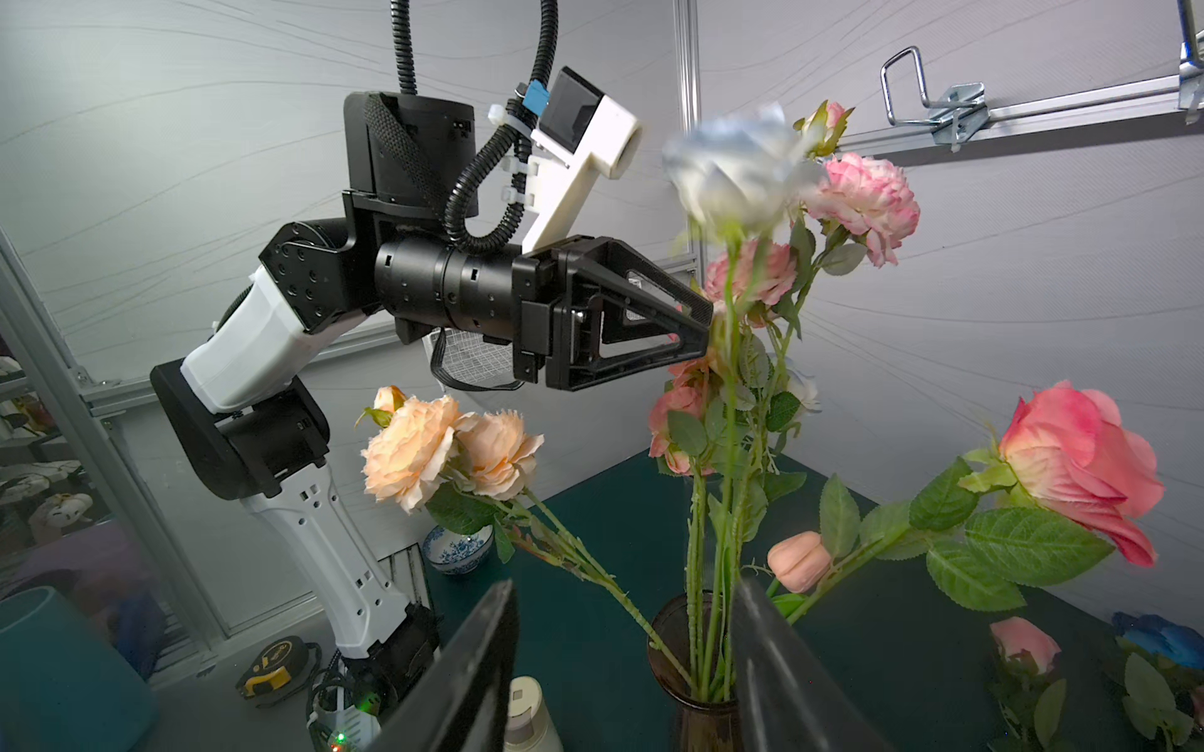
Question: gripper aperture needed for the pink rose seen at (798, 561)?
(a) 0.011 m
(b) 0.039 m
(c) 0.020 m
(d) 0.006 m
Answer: (b) 0.039 m

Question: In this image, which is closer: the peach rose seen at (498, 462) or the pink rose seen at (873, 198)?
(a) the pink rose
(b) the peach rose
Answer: (a) the pink rose

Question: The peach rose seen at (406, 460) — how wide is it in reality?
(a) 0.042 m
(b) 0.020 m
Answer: (a) 0.042 m

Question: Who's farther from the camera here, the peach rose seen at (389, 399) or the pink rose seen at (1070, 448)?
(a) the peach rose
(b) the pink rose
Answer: (a) the peach rose

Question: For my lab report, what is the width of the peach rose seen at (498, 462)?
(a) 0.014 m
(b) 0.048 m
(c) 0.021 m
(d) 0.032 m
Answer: (b) 0.048 m

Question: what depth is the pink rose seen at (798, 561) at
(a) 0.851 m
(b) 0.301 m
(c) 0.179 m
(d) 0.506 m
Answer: (b) 0.301 m

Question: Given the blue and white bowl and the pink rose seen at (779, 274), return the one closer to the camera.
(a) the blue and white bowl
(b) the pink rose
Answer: (b) the pink rose

